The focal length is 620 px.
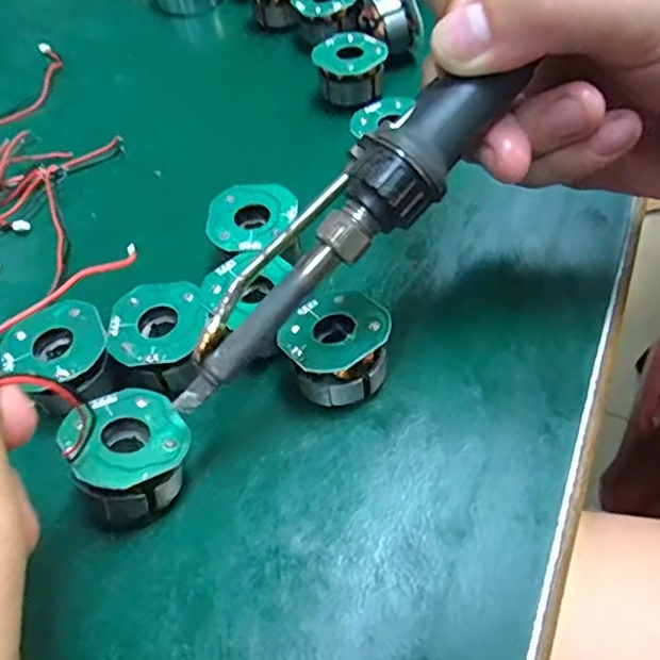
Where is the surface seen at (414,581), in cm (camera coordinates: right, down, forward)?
(2.1, 6.3, 15.7)

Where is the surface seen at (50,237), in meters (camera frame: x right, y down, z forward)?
(-0.110, -0.036, 0.245)

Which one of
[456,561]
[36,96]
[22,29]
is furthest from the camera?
[22,29]

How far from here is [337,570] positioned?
6.32 inches

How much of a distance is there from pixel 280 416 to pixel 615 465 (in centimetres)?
85.1

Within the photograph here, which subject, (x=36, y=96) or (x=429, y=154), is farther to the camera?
(x=36, y=96)

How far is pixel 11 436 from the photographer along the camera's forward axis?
11.8cm

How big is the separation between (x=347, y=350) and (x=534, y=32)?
0.089m

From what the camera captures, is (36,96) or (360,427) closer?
(360,427)

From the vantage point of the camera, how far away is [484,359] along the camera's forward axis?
0.646ft

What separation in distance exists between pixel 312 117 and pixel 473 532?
0.193 meters

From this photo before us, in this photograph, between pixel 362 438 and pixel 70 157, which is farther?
pixel 70 157

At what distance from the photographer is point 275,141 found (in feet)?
0.885

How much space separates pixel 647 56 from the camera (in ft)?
0.456

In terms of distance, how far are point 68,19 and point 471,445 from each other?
0.335 m

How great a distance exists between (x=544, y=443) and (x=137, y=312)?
0.126 metres

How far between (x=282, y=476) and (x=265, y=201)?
9.5 centimetres

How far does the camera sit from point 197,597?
0.160 meters

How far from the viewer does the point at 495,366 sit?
0.194 metres

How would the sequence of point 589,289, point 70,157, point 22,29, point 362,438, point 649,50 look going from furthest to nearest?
point 22,29 > point 70,157 > point 589,289 > point 362,438 > point 649,50

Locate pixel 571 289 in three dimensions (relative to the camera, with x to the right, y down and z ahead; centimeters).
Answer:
(8.2, -1.4, 21.3)

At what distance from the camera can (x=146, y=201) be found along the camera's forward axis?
257mm

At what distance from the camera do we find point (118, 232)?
0.808 ft
